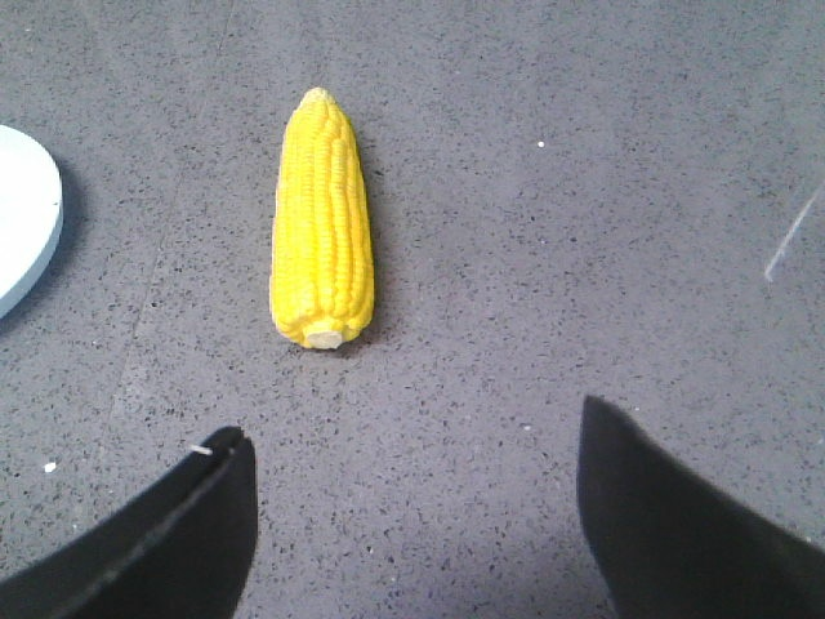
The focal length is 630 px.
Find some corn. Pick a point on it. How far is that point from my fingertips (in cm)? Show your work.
Where the fingertips would meet: at (424, 468), depth: about 11.7 cm
Corn: at (322, 289), depth: about 29.6 cm
Ahead = object depth - fingertip depth = 29.6 - 11.7 = 17.9 cm
Right of the fingertips: about -4.3 cm
Down from the fingertips: about -3.4 cm
Straight-line distance = sqrt(ahead^2 + right^2 + down^2) = sqrt(17.9^2 + (-4.3)^2 + (-3.4)^2) = 18.7 cm
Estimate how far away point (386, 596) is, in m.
0.260
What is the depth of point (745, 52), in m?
0.460
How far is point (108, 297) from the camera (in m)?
0.347
